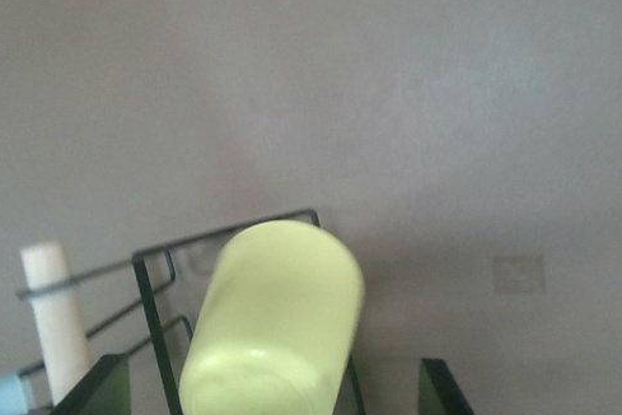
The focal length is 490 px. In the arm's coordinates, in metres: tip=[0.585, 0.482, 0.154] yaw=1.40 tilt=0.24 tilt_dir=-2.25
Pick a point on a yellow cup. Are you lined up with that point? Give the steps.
Yellow cup: pixel (270, 351)
Going straight down, the gripper lands at: (278, 368)
Offset right in the picture ≈ 0.000 m
Offset up in the picture ≈ 0.009 m
Picture right, in the arm's axes = (cos(yaw), sin(yaw)) = (cos(1.40), sin(1.40)) = (0.170, 0.985)
Picture up, in the arm's axes = (-sin(yaw), cos(yaw)) = (-0.985, 0.170)
Move = offset right × picture right + offset up × picture up = 0.000 × (0.170, 0.985) + 0.009 × (-0.985, 0.170) = (-0.009, 0.002) m
New position = tip + move = (0.585, 0.482) + (-0.009, 0.002) = (0.576, 0.484) m
Length of the move = √((-0.009)² + 0.002²) = 0.009 m
Lined up (within 0.02 m)? 0.009 < 0.02, so yes
